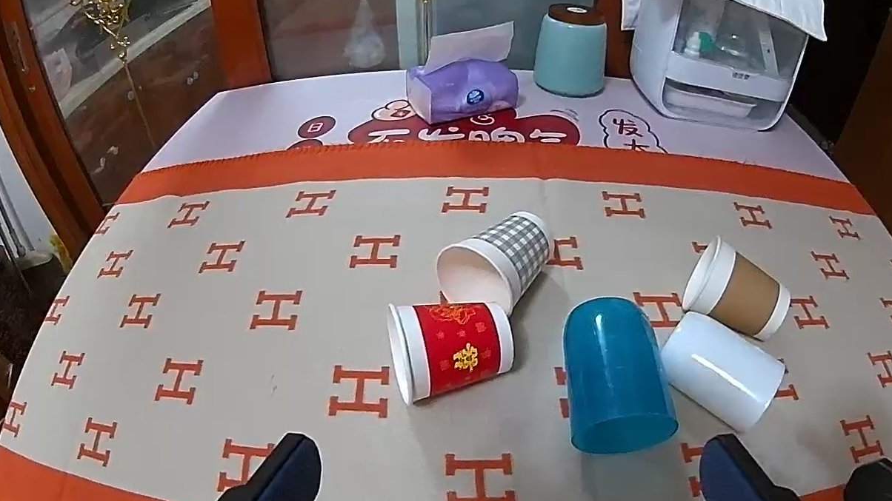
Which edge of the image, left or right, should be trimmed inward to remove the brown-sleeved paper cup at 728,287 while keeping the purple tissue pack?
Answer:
right
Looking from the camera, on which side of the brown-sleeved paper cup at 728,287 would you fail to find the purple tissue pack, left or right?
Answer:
right
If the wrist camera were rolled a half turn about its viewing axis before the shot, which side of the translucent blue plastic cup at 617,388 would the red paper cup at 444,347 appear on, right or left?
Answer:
right
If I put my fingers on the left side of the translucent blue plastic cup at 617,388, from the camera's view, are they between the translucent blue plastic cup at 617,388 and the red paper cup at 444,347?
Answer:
yes
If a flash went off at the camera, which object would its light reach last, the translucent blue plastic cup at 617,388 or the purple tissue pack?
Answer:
the purple tissue pack
